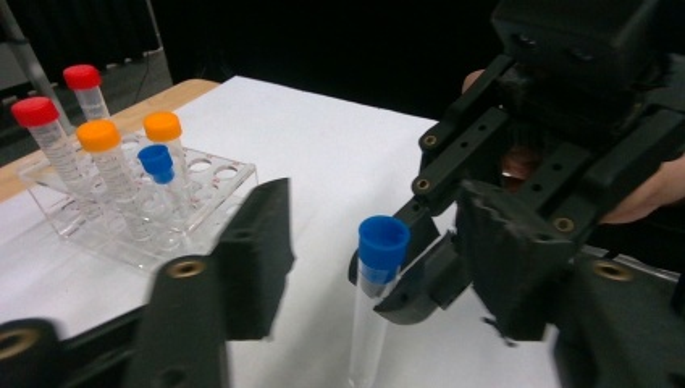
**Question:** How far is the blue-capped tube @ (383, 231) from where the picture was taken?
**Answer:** ~12.4 cm

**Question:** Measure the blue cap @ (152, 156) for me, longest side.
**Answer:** ~2.3 cm

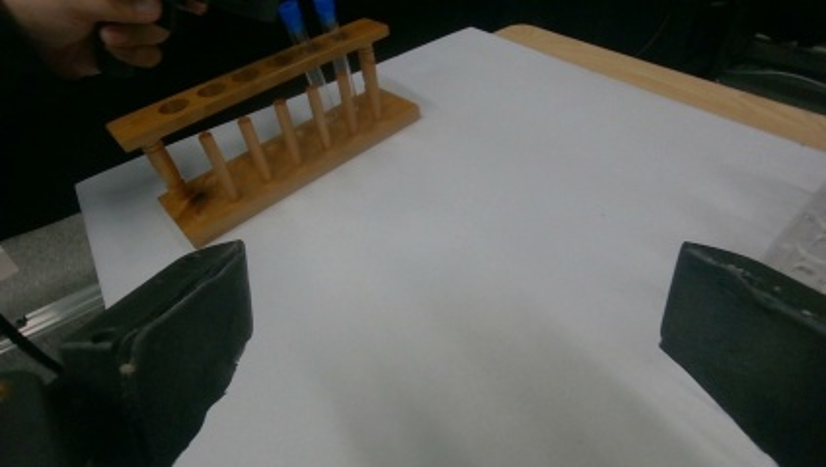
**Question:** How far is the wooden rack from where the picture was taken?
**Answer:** ~34.0 cm

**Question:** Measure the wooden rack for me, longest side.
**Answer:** ~20.0 cm

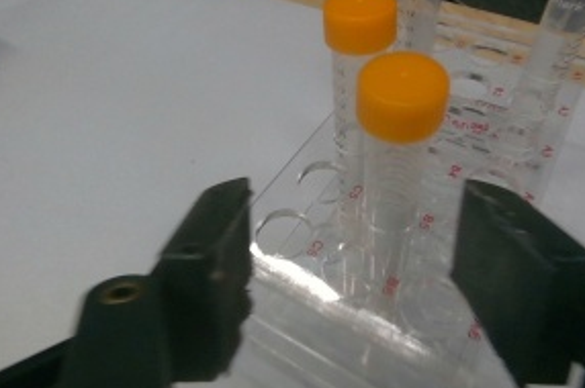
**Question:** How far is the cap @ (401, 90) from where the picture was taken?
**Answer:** ~9.6 cm

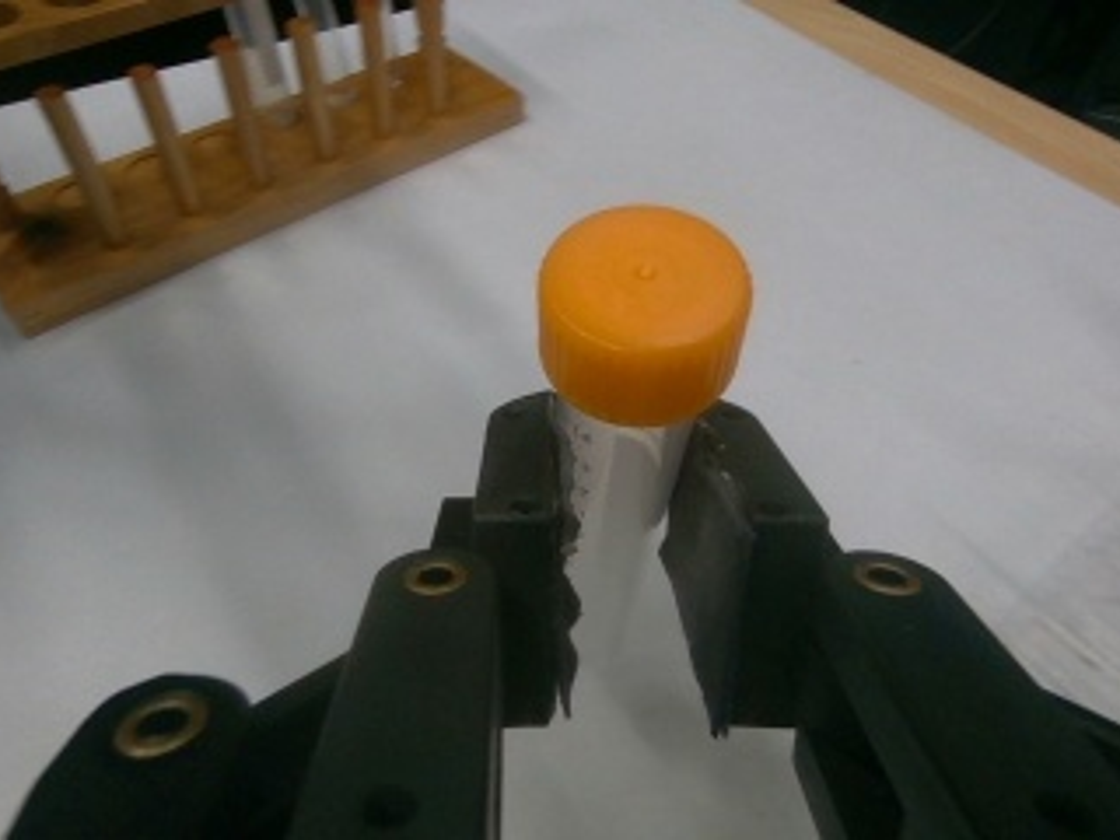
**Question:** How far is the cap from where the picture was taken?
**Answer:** ~5.8 cm

